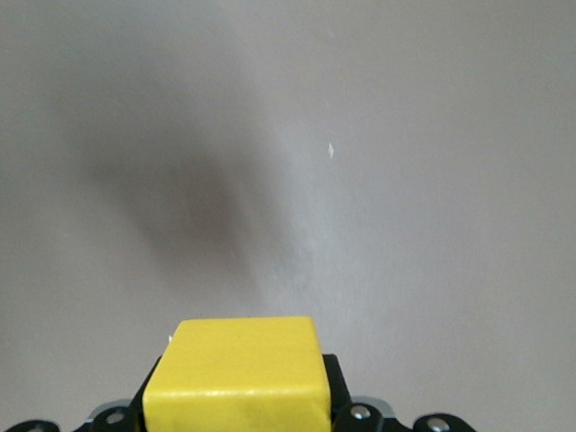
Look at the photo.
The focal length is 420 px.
which is nearer, the spot at pixel (527, 109) or the block
Reply in plain English.
Answer:
Should be the block.
What's the distance between the spot at pixel (24, 427) and the spot at pixel (442, 228)? Reply in plain English.
Answer:
Best guess: 26.6 cm.
Give the depth of the spot at pixel (575, 427) relative to the camera. Reply in plain English.
Answer:
Around 31.8 cm.
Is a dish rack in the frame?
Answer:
No.
